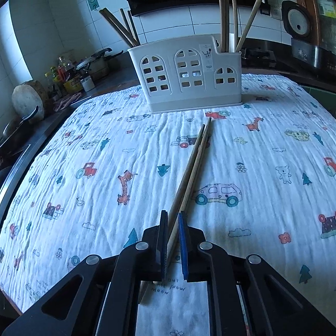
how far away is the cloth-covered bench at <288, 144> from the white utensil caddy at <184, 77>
20.1 centimetres.
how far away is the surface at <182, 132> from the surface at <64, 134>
35.8 centimetres.
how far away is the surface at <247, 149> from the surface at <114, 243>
19.6 centimetres.
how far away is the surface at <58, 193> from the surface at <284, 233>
31.7 centimetres.
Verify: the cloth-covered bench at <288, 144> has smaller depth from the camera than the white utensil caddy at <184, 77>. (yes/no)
Yes.
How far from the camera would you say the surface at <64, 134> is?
38.7 centimetres.
